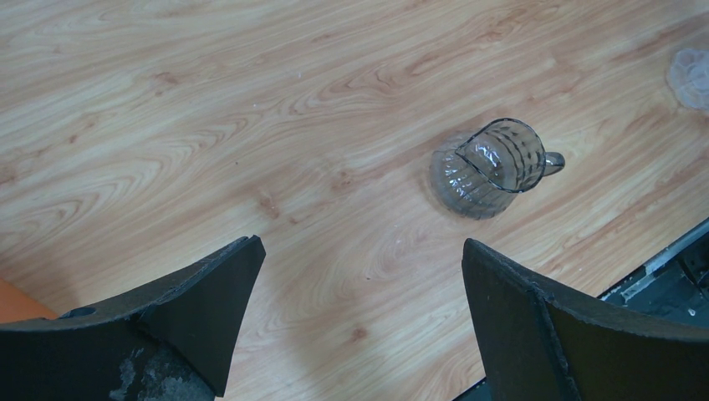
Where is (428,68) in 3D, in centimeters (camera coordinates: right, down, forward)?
(8.6, -17.3, 45.8)

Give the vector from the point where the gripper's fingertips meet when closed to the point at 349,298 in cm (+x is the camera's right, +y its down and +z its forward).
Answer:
(-1.2, 8.6, 24.4)

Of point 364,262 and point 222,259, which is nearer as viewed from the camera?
point 222,259

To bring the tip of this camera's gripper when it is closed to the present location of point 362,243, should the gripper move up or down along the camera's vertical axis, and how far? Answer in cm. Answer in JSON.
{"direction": "down", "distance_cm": 2.7}

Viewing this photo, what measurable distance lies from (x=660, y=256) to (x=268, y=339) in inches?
20.00

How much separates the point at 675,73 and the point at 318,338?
63.1 cm

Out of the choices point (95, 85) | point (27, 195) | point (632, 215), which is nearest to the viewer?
point (27, 195)

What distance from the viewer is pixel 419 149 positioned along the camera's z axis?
437 millimetres

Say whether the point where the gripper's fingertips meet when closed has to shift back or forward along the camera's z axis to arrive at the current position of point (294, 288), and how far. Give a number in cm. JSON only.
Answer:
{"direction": "forward", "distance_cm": 23.6}

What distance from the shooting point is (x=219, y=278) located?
0.366 feet

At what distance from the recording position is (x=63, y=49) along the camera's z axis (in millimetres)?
382

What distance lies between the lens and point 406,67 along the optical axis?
1.486ft

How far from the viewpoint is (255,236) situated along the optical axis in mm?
147

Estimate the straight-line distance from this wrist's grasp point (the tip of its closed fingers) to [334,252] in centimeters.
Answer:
25.4

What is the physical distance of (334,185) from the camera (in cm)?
41.1

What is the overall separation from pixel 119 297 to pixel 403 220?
0.351 metres

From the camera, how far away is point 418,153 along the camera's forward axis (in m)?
0.436

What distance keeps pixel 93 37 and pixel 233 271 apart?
1.370ft

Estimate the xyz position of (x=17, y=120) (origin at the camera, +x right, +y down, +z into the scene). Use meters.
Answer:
(-0.349, -0.084, 0.363)

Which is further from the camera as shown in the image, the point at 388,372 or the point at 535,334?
the point at 388,372

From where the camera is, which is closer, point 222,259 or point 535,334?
point 535,334

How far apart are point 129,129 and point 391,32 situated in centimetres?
32.7

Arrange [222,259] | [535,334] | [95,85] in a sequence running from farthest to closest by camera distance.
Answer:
[95,85], [222,259], [535,334]

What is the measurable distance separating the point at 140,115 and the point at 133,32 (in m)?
0.098

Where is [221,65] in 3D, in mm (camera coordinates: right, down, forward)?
(-159, -158, 410)

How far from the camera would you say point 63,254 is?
35.1cm

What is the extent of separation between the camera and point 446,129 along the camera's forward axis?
448mm
